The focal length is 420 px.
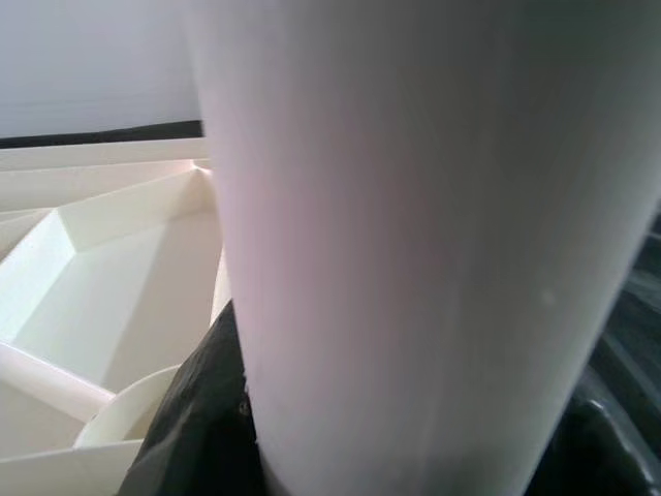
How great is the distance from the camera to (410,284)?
50mm

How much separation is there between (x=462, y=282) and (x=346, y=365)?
0.063 ft

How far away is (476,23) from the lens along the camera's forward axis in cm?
4.1

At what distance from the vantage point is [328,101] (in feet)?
0.150

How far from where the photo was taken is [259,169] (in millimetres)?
53

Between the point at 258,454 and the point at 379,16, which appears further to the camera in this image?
the point at 258,454

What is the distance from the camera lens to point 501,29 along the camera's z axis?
4.1 cm

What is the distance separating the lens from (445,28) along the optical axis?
0.041 meters

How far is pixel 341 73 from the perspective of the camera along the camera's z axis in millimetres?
44

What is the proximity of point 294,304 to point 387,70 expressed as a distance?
0.102ft

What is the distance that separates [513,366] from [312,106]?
0.138 feet

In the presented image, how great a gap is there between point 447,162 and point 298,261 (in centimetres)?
2.2

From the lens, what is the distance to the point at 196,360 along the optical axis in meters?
0.068

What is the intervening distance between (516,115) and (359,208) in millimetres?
19

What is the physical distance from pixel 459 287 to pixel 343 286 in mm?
14

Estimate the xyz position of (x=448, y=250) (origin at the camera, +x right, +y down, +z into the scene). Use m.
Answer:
(0.014, 0.001, 0.048)

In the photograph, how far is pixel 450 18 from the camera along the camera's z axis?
41mm

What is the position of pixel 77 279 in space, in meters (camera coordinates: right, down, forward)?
(-0.177, 0.025, 0.294)

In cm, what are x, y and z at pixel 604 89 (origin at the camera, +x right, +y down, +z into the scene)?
(2.9, -1.6, 4.4)
